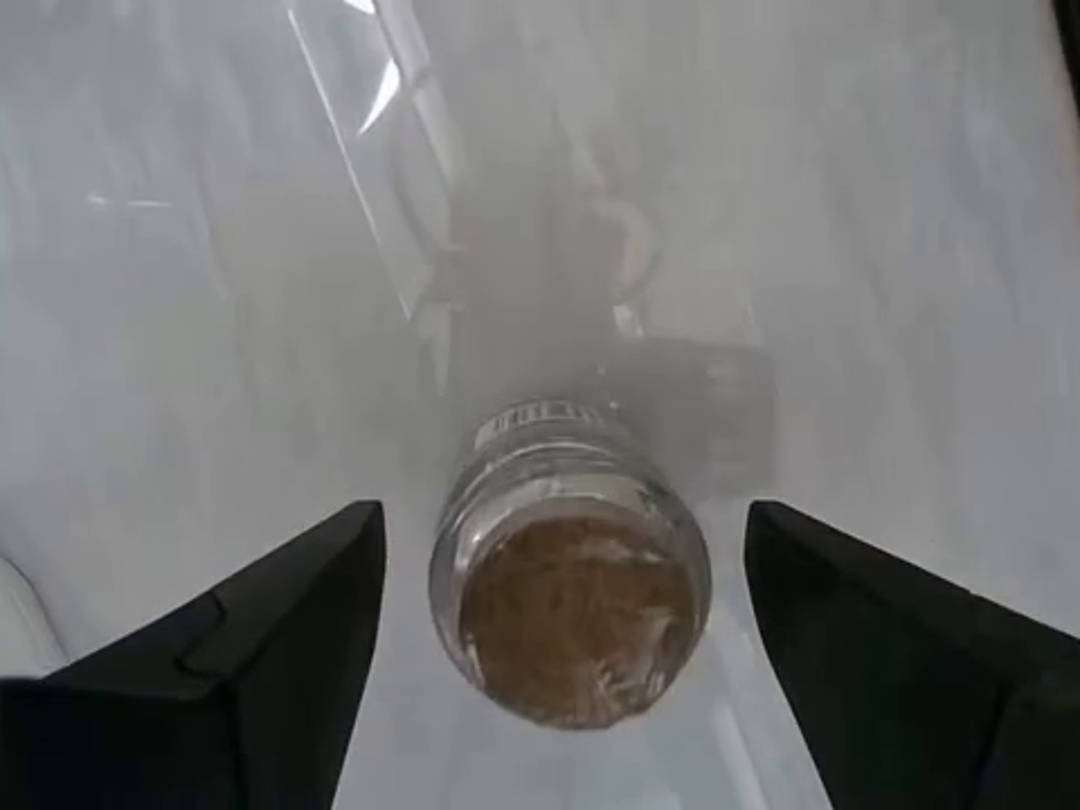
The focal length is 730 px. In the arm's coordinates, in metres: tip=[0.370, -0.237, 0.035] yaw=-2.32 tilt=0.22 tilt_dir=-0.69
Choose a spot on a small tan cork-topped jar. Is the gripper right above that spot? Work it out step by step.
Small tan cork-topped jar: pixel (570, 559)
Going straight down, the gripper lands at: (573, 538)
Gap right in the image ≈ -0.001 m
Gap up in the image ≈ 0.001 m
Image right, in the arm's axes = (cos(yaw), sin(yaw)) = (cos(-2.32), sin(-2.32)) = (-0.681, -0.732)
Image up, in the arm's axes = (-sin(yaw), cos(yaw)) = (0.732, -0.681)
Move = gap right × image right + gap up × image up = -0.001 × (-0.681, -0.732) + 0.001 × (0.732, -0.681) = (0.001, 0.000) m
Goal = tip + move = (0.370, -0.237) + (0.001, 0.000) = (0.371, -0.237) m
Length of the move = √(0.001² + 0.000²) = 0.001 m
Lined up (within 0.02 m)? 0.001 < 0.02, so yes
